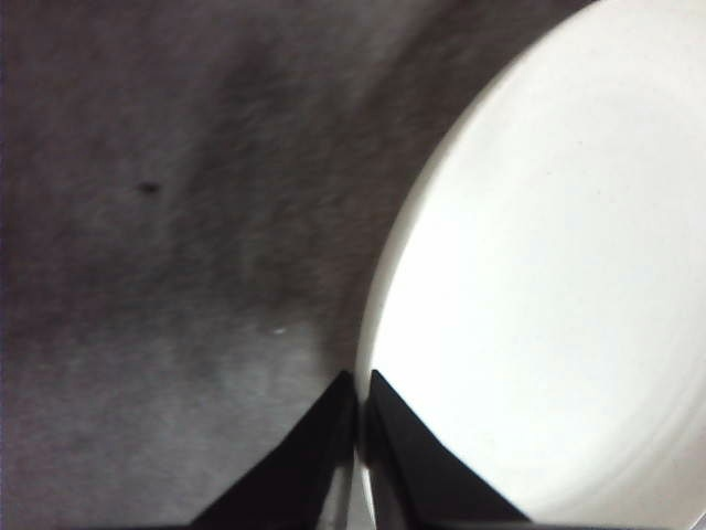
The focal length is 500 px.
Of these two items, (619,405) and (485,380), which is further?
(619,405)

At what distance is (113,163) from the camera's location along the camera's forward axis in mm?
105

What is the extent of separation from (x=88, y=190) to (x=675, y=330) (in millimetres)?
205

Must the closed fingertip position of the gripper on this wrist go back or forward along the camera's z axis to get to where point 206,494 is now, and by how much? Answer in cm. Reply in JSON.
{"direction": "forward", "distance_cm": 1.8}

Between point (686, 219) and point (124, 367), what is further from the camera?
point (686, 219)

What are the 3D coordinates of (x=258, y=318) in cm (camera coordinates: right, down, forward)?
(-2.7, 1.4, 13.2)

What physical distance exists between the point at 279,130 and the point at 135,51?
0.111 feet

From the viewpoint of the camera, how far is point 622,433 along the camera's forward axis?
20.0 cm

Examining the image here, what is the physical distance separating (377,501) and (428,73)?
10.6 cm

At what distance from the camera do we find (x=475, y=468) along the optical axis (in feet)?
0.513

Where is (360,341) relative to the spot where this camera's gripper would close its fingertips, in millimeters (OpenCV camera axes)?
(-1, -10, 6)

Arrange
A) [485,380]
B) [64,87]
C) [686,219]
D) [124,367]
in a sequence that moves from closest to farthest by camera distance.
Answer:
[64,87] < [124,367] < [485,380] < [686,219]

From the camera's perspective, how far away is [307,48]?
11.7 cm

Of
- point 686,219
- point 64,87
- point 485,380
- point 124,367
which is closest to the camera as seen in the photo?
point 64,87

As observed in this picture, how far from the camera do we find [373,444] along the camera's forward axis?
10.1cm

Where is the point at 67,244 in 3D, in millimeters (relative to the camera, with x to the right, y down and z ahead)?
(-61, -4, 105)

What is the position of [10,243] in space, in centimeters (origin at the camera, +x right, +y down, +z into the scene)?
(-7.0, -0.4, 10.0)

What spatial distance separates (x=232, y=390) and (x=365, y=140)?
7.6 cm

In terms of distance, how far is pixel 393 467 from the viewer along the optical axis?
8.2cm

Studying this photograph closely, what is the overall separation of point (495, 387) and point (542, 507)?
0.069 m

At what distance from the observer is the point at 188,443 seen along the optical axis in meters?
0.133

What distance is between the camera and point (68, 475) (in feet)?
0.394

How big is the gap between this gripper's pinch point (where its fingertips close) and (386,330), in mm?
15

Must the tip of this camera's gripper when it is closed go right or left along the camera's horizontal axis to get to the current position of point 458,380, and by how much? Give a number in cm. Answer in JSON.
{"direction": "right", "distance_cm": 2.6}

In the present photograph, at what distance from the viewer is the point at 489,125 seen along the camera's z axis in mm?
122

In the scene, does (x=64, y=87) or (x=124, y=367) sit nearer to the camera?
(x=64, y=87)

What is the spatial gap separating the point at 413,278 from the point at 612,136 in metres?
0.071
